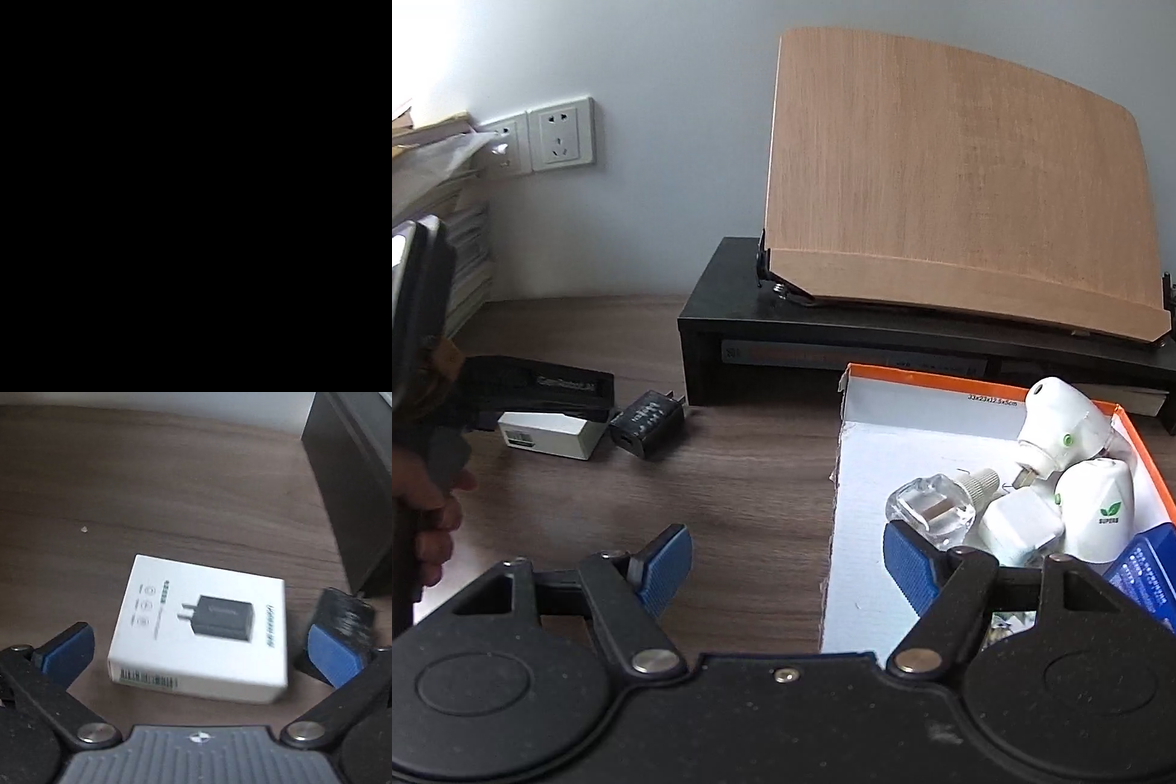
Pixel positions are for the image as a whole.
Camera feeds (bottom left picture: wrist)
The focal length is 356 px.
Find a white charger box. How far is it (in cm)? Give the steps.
Pixel: (201, 629)
Edges: (119, 617), (285, 646)
Span in pixels = sqrt((285 - 119)**2 + (646 - 617)**2) = 169 px
Real span ~ 7.5 cm
Depth = focal length * real span / span in pixels = 356 * 7.5 / 169 = 15.8 cm
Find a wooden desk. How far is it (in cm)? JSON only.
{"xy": [109, 486], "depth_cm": 25.0}
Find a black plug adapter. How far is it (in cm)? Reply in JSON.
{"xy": [346, 613], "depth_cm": 17.4}
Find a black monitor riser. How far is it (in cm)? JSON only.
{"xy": [372, 476], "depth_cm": 19.5}
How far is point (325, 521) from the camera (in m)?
0.256
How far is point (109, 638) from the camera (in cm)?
17.0
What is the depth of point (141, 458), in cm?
27.9
